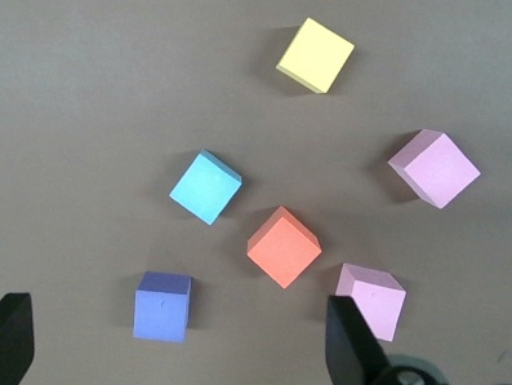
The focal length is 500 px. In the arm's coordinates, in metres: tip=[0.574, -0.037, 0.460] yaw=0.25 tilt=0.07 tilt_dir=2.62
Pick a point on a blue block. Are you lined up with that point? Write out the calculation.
Blue block: at (208, 186)
Where the gripper would land: (220, 175)
Offset right in the picture: about -0.015 m
Offset up in the picture: about -0.013 m
Picture right, in the arm's axes = (cos(yaw), sin(yaw)) = (cos(0.25), sin(0.25)) = (0.969, 0.247)
Picture up, in the arm's axes = (-sin(yaw), cos(yaw)) = (-0.247, 0.969)
Move = offset right * picture right + offset up * picture up = -0.015 * (0.969, 0.247) + (-0.013) * (-0.247, 0.969) = (-0.011, -0.016) m
New position = tip + move = (0.574, -0.037) + (-0.011, -0.016) = (0.563, -0.053) m
Distance to move = sqrt((-0.011)^2 + (-0.016)^2) = 0.019 m
Lined up (within 0.02 m)? 0.019 < 0.02, so yes
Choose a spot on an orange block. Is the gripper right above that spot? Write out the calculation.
Orange block: at (281, 248)
Where the gripper would land: (220, 175)
Offset right in the picture: about 0.068 m
Offset up in the picture: about -0.085 m
Picture right, in the arm's axes = (cos(yaw), sin(yaw)) = (cos(0.25), sin(0.25)) = (0.969, 0.247)
Picture up, in the arm's axes = (-sin(yaw), cos(yaw)) = (-0.247, 0.969)
Move = offset right * picture right + offset up * picture up = 0.068 * (0.969, 0.247) + (-0.085) * (-0.247, 0.969) = (0.087, -0.066) m
New position = tip + move = (0.574, -0.037) + (0.087, -0.066) = (0.661, -0.103) m
Distance to move = sqrt(0.087^2 + (-0.066)^2) = 0.109 m
Lined up (within 0.02 m)? 0.109 >= 0.02, so no
